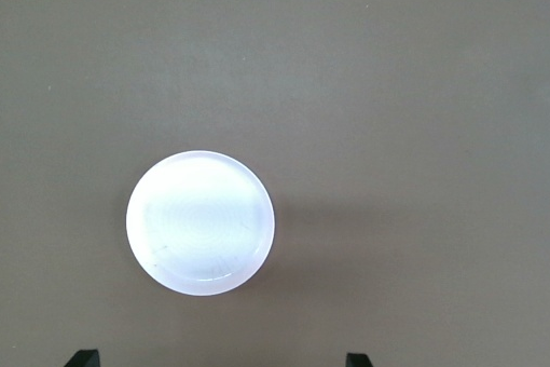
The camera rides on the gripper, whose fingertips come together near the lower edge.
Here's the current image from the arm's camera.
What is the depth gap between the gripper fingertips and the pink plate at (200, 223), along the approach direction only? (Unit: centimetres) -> 37.6
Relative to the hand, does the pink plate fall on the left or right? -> left
